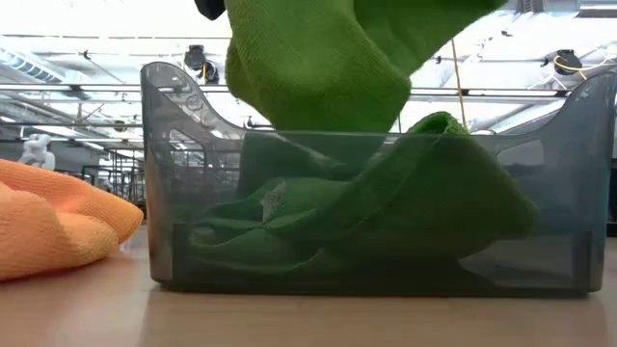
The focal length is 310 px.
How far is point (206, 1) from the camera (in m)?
0.249
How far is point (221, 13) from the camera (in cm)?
27.2
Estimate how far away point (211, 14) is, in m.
0.263
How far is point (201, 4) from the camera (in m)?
0.254
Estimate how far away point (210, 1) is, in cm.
25.3
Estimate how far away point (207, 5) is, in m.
0.253
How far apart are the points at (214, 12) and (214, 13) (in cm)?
0.1
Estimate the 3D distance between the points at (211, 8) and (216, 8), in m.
0.011
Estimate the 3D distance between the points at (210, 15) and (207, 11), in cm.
0.6
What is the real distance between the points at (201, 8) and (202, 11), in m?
0.004
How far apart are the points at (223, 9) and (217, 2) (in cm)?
0.7
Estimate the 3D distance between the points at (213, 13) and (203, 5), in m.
0.012
